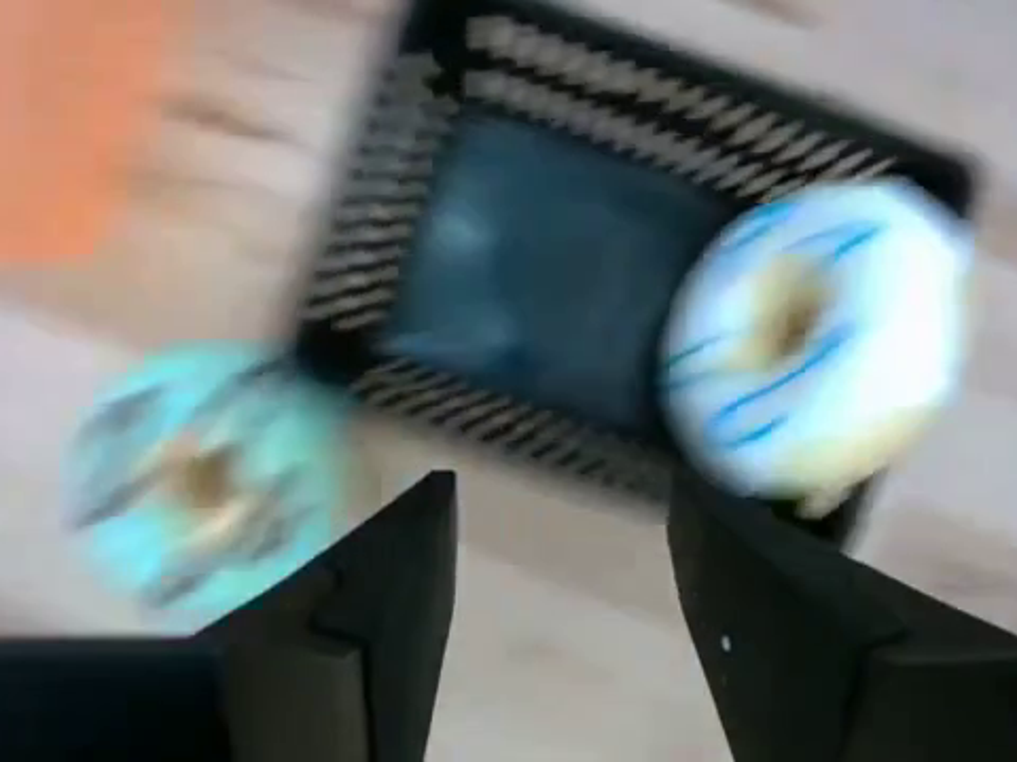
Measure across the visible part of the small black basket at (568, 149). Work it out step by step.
Real size ~ 12.6 cm
Edge pixels: (555, 468), (702, 62)
Apparent size = sqrt((702 - 555)**2 + (468 - 62)**2) = 432 px
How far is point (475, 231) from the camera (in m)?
0.229
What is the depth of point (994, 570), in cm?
23.5
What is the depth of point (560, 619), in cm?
23.4
